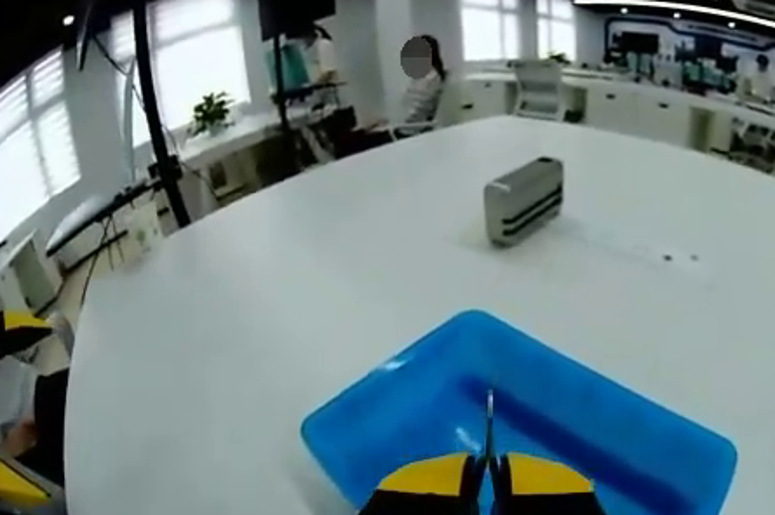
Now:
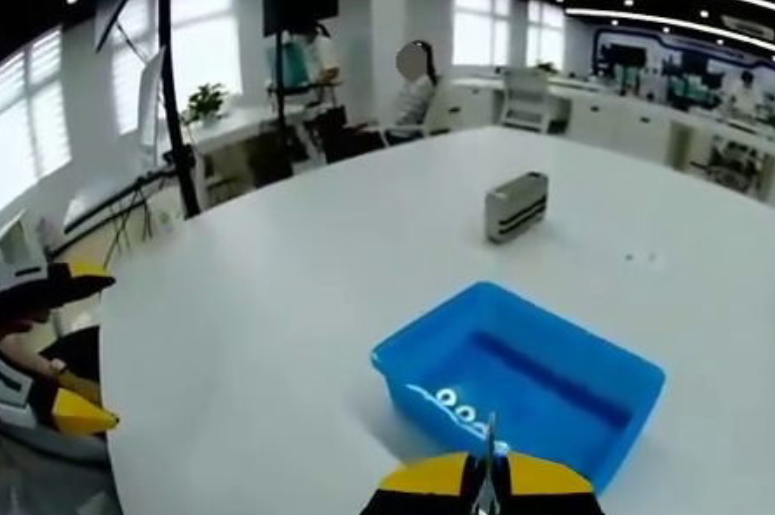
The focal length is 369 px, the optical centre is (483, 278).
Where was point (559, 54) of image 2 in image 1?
[571, 45]
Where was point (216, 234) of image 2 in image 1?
[198, 249]
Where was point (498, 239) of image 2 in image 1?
[504, 241]
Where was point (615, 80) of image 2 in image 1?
[629, 68]
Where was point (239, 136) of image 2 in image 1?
[245, 143]
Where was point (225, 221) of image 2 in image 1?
[208, 235]
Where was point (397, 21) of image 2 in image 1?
[402, 20]
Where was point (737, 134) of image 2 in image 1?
[757, 117]
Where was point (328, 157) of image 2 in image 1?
[338, 160]
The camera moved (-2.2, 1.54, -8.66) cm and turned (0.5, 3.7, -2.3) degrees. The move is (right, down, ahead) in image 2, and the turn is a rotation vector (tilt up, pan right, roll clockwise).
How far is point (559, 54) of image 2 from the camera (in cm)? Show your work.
In image 1: (571, 45)
Lens distortion: too large to triangulate
Depth by eye: about 541.8 cm
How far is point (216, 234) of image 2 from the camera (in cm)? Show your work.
In image 1: (198, 249)
Lens distortion: too large to triangulate
Depth by eye: about 49.3 cm
